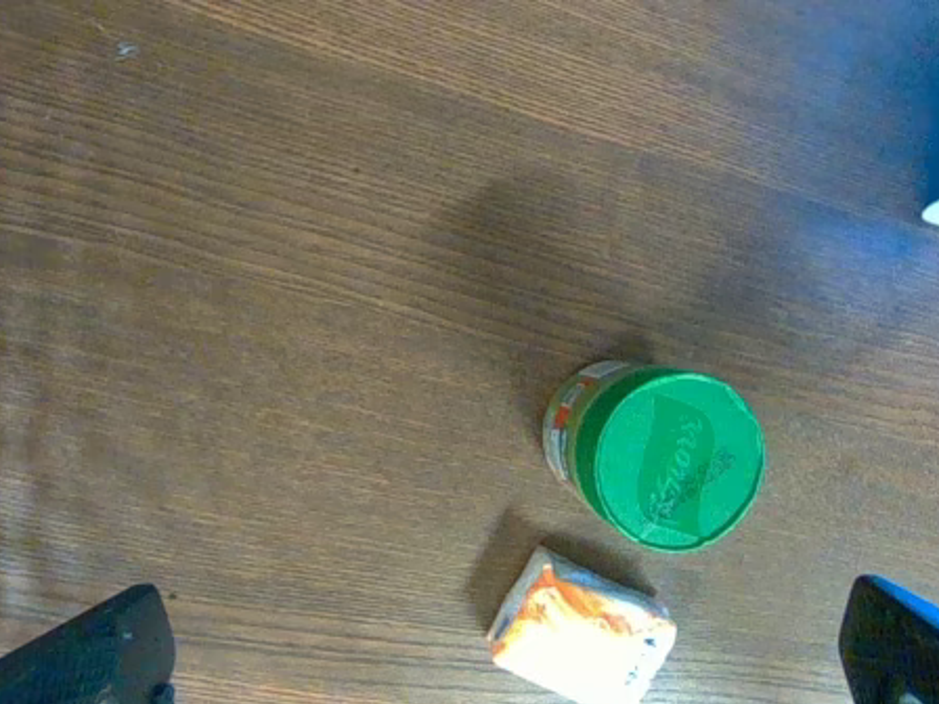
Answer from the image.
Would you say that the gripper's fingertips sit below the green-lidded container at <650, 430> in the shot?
yes
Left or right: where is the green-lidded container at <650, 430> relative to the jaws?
right
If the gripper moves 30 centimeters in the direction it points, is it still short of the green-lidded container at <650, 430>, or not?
no
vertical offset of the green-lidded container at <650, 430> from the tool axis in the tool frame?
5.1 centimeters down
